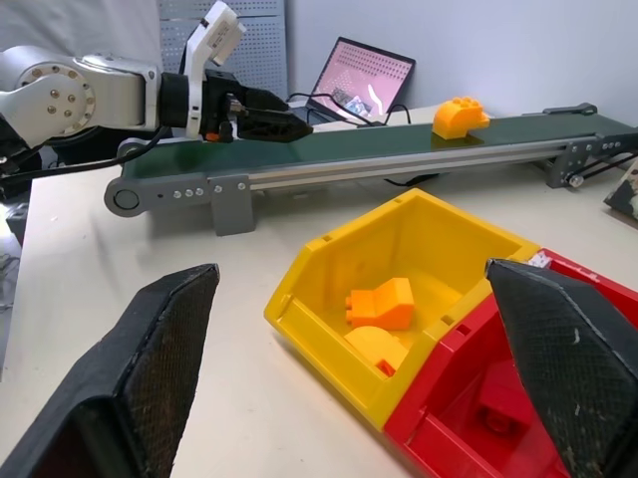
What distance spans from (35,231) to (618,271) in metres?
0.615

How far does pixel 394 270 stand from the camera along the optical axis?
0.370 meters

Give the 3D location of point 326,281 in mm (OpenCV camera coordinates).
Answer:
(10, 32, 305)

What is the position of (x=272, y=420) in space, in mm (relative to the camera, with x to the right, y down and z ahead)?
(-27, 117, 253)

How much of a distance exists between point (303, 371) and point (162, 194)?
21.6 cm

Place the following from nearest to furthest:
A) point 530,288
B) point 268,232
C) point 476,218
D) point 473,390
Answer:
point 530,288 < point 473,390 < point 476,218 < point 268,232

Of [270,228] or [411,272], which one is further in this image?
[270,228]

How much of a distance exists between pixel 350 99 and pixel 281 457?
1.021 meters

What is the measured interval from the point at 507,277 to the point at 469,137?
450mm

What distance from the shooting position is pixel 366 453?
23.7cm

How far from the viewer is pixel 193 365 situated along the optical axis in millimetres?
82

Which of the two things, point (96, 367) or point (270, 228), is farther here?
point (270, 228)

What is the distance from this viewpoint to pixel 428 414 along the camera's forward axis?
21.1 cm

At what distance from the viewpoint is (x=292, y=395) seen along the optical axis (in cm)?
26.8

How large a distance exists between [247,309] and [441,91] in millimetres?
776

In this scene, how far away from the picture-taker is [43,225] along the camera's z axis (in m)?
0.430

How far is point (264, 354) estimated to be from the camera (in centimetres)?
29.5

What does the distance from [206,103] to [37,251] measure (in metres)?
0.232

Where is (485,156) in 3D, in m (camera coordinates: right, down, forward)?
(0.210, -0.101, 0.477)

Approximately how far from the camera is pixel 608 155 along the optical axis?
0.526m

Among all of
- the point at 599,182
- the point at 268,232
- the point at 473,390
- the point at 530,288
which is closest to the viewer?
the point at 530,288

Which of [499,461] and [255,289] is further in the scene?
[255,289]

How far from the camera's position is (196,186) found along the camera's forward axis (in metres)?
0.381
